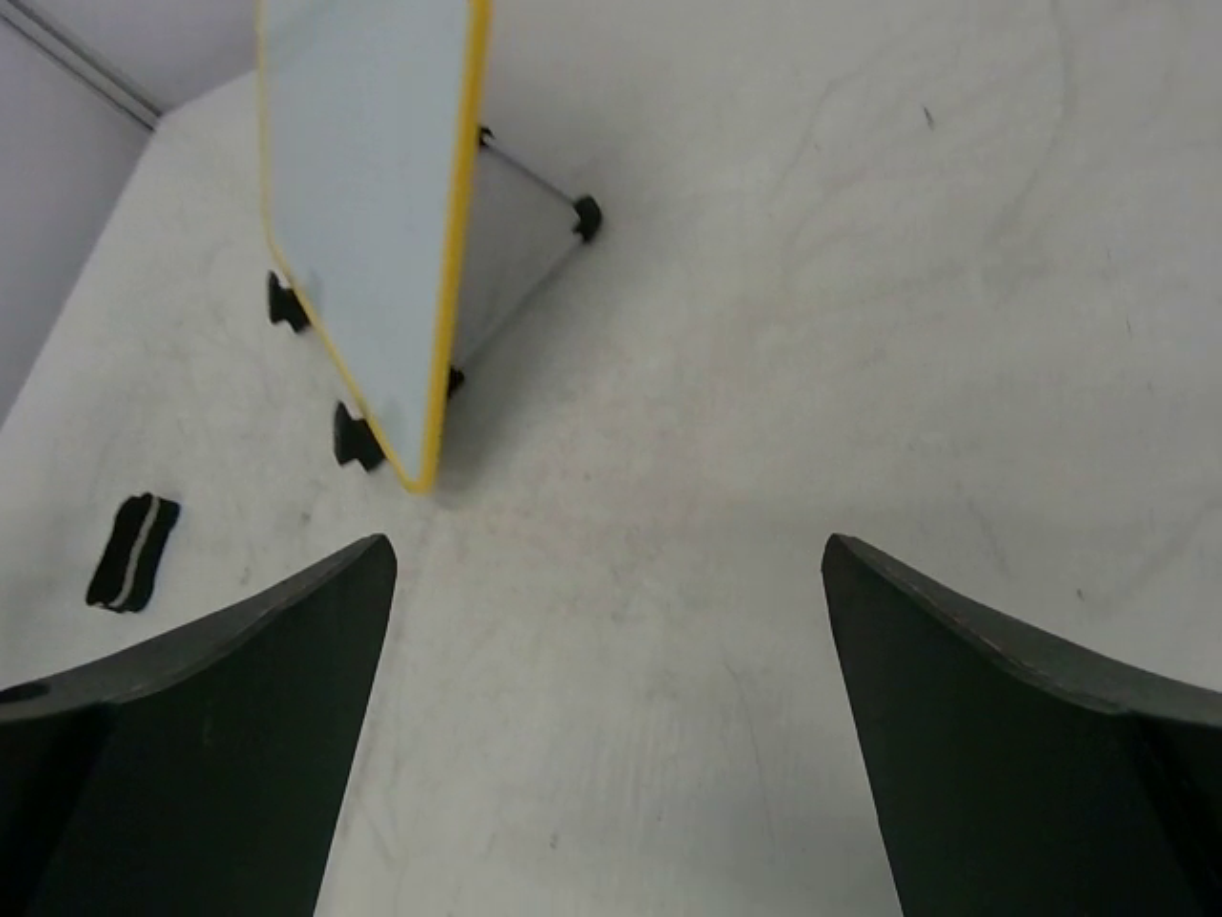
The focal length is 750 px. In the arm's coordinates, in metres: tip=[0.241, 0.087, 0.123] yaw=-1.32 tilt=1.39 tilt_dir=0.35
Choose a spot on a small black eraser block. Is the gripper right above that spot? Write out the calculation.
Small black eraser block: at (121, 587)
Where the gripper would land: (788, 667)
Gap right in the image ≈ -0.387 m
Gap up in the image ≈ 0.085 m
Image right, in the arm's axes = (cos(yaw), sin(yaw)) = (cos(-1.32), sin(-1.32)) = (0.248, -0.969)
Image up, in the arm's axes = (-sin(yaw), cos(yaw)) = (0.969, 0.248)
Move = gap right × image right + gap up × image up = -0.387 × (0.248, -0.969) + 0.085 × (0.969, 0.248) = (-0.014, 0.396) m
Goal = tip + move = (0.241, 0.087) + (-0.014, 0.396) = (0.227, 0.483) m
Distance to move = √((-0.014)² + 0.396²) = 0.396 m
Lined up (within 0.02 m)? 0.396 ≥ 0.02, so no
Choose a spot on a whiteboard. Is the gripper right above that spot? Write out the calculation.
Whiteboard: at (367, 81)
Where the gripper would land: (788, 667)
Gap right in the image ≈ -0.111 m
Gap up in the image ≈ 0.224 m
Image right, in the arm's axes = (cos(yaw), sin(yaw)) = (cos(-1.32), sin(-1.32)) = (0.248, -0.969)
Image up, in the arm's axes = (-sin(yaw), cos(yaw)) = (0.969, 0.248)
Move = gap right × image right + gap up × image up = -0.111 × (0.248, -0.969) + 0.224 × (0.969, 0.248) = (0.190, 0.163) m
Goal = tip + move = (0.241, 0.087) + (0.190, 0.163) = (0.431, 0.250) m
Distance to move = √(0.190² + 0.163²) = 0.250 m
Lined up (within 0.02 m)? 0.250 ≥ 0.02, so no
